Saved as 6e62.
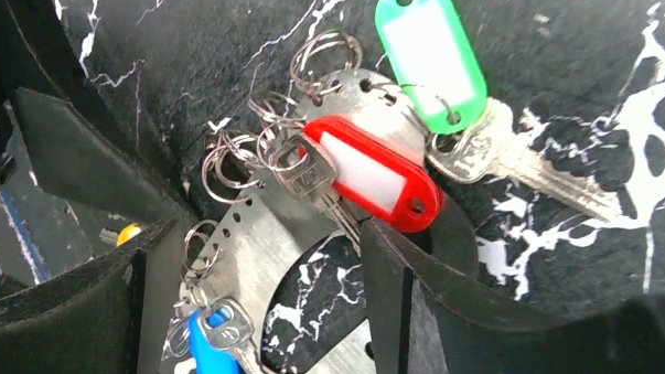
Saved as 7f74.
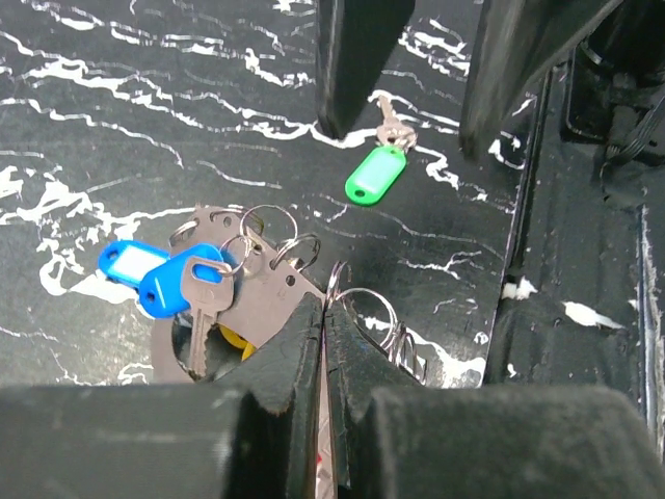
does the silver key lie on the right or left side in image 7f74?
left
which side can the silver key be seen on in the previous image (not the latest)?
right
